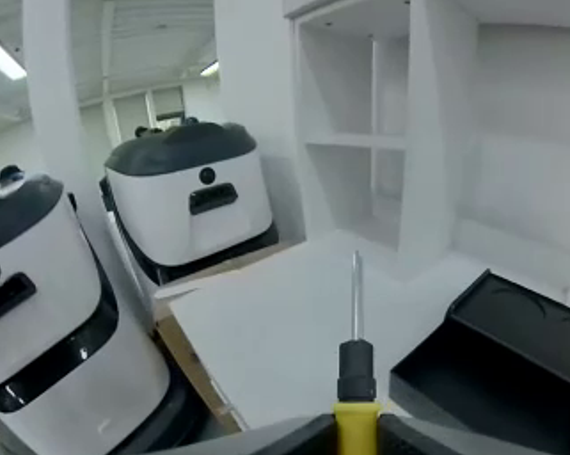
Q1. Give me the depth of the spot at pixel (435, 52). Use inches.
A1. Depth: 13.6 inches.

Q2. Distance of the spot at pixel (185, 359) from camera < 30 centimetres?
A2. No.

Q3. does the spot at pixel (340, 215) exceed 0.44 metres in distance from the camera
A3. Yes.

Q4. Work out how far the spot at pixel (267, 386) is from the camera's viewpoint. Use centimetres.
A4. The depth is 30.8 centimetres.

